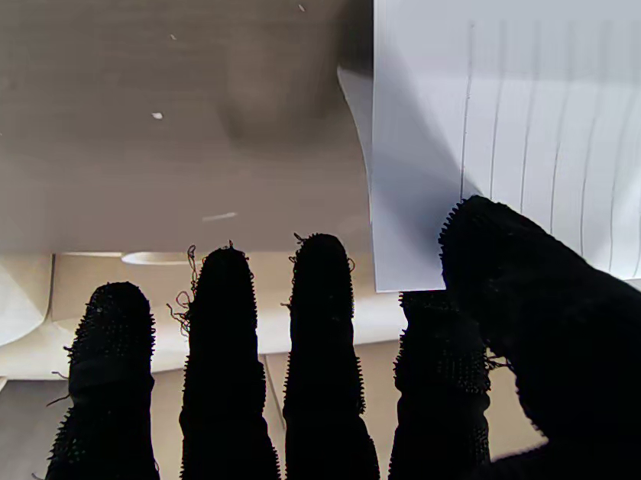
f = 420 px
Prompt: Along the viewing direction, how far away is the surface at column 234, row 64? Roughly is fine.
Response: The estimated depth of the surface at column 234, row 64 from the camera is 126 millimeters.

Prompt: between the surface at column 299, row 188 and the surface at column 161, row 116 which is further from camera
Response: Given the surface at column 299, row 188 and the surface at column 161, row 116, the farther one from the lens is the surface at column 299, row 188.

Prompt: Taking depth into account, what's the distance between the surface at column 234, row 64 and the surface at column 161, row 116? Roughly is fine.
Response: A string stretched from the surface at column 234, row 64 to the surface at column 161, row 116 would measure 46 millimeters.

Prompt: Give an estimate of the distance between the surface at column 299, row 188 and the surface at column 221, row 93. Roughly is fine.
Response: The straight-line distance between the surface at column 299, row 188 and the surface at column 221, row 93 is 95 millimeters.

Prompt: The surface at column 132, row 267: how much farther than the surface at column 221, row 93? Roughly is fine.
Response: Compared with the surface at column 221, row 93, the surface at column 132, row 267 is farther from the lens by 341 millimeters.

